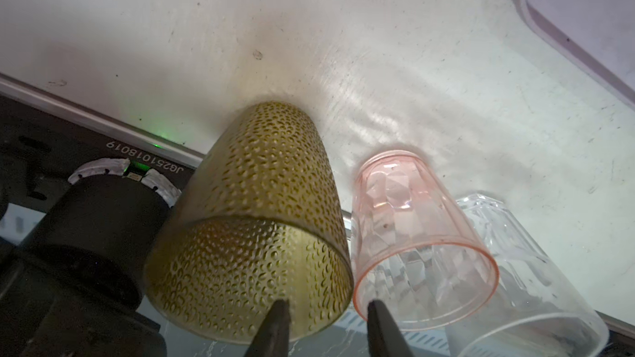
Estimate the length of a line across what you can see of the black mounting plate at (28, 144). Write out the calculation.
Real span ≈ 5.0 cm
Edges: (37, 209), (70, 122)
Apparent span = √((70 − 37)² + (209 − 122)²) = 93 px
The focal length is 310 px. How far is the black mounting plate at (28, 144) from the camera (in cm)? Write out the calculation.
Depth = focal length × real span / apparent span = 310 × 5.0 / 93 = 16.7 cm
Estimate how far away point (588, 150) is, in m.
0.210
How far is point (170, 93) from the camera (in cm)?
17.5
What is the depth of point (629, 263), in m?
0.285
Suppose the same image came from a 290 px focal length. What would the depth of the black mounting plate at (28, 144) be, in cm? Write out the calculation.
Depth = focal length × real span / apparent span = 290 × 5.0 / 93 = 15.6 cm
